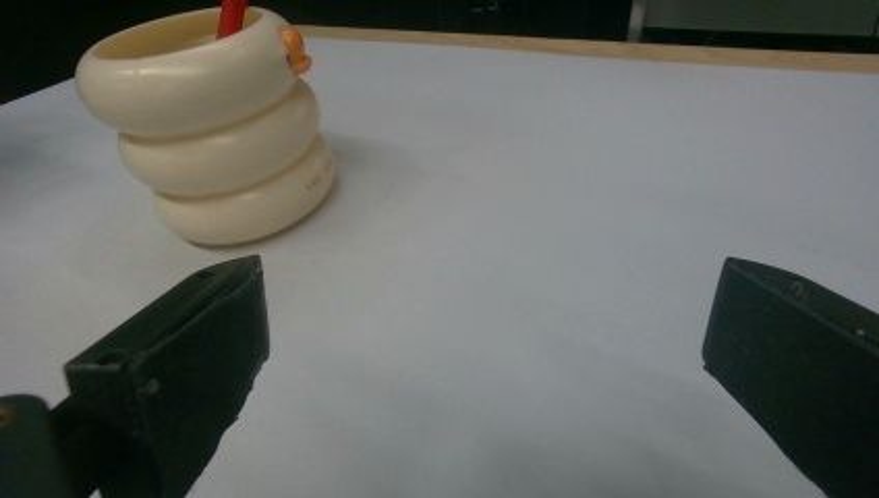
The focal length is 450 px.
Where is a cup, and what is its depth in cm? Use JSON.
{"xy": [206, 100], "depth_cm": 19.2}
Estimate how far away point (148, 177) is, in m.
0.214
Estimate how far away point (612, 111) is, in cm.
31.0
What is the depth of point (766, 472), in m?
0.134
